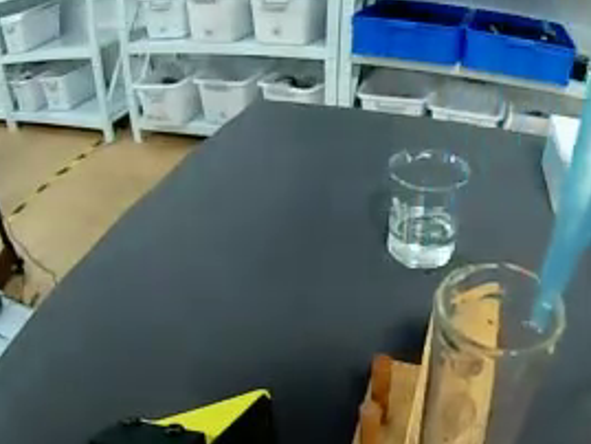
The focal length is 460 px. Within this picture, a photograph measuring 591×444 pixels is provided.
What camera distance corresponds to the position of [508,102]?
1879 millimetres

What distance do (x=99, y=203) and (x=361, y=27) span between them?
1.35 m

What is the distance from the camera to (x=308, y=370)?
1.000ft

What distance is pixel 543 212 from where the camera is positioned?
0.43 metres

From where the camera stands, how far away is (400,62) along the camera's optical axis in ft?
5.49

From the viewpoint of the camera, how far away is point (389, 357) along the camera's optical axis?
306 millimetres

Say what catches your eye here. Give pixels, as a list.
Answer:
- clear glass test tube (475, 416)

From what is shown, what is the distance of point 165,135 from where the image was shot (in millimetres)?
2512

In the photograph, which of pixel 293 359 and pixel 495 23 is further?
pixel 495 23

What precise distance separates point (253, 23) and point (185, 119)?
0.59 meters

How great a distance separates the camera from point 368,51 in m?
1.70

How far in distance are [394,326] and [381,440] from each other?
0.10 meters

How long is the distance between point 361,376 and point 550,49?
5.081 feet

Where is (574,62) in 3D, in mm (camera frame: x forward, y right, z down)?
(1505, 1052, -653)

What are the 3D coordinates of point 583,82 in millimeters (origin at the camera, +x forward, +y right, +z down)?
(1478, 1070, -563)

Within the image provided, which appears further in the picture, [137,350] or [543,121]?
[543,121]

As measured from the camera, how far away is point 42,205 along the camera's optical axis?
2048 mm

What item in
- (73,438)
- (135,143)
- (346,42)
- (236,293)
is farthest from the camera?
(135,143)
